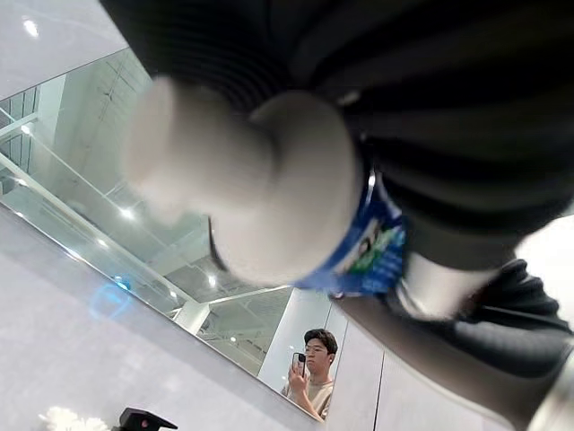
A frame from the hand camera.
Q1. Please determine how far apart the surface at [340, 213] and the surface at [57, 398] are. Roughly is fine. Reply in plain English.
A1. The surface at [57, 398] lies at a distance from the surface at [340, 213] of about 47 centimetres.

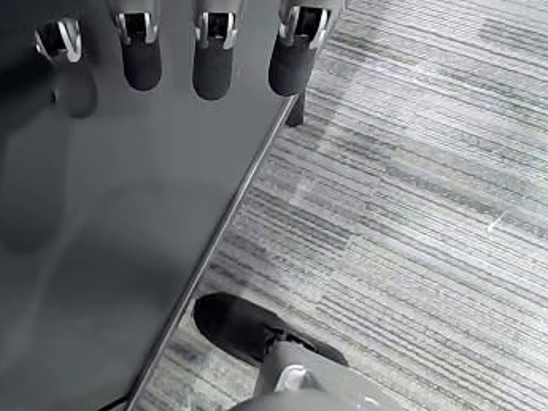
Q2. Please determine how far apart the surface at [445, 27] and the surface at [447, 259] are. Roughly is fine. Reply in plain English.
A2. The surface at [447, 259] lies at a distance from the surface at [445, 27] of about 30 centimetres.

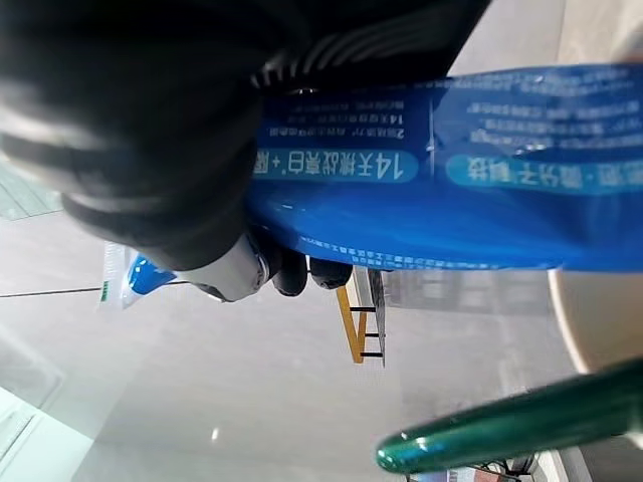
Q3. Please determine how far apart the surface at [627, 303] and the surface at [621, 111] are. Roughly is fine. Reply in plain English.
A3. The surface at [621, 111] lies at a distance from the surface at [627, 303] of about 8 centimetres.

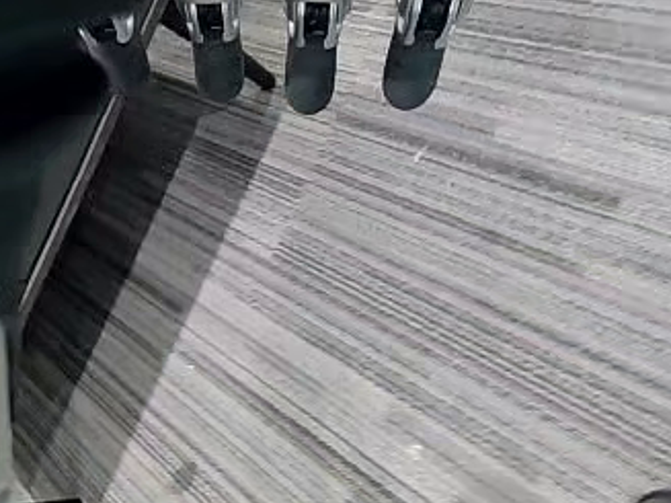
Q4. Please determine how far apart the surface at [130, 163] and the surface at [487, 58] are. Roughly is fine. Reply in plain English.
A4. The surface at [487, 58] lies at a distance from the surface at [130, 163] of about 58 centimetres.

